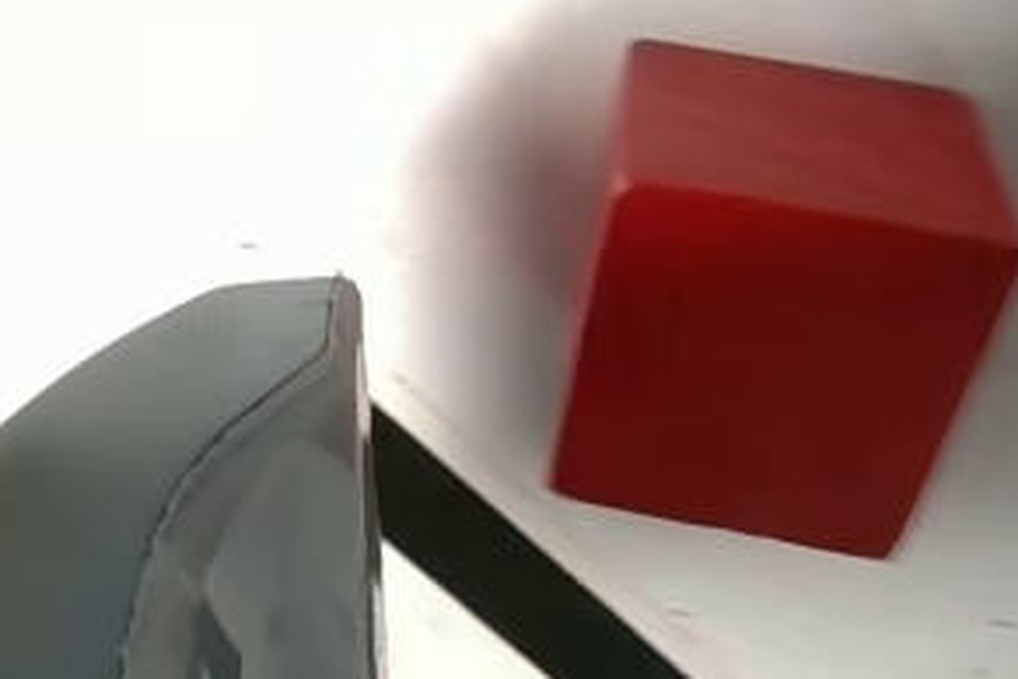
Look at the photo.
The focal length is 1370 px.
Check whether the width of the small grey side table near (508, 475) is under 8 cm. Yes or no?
small grey side table not found
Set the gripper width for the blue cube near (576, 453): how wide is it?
no blue cube in this image
Locate the red cube with one point.
(792, 295)
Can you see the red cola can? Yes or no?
no
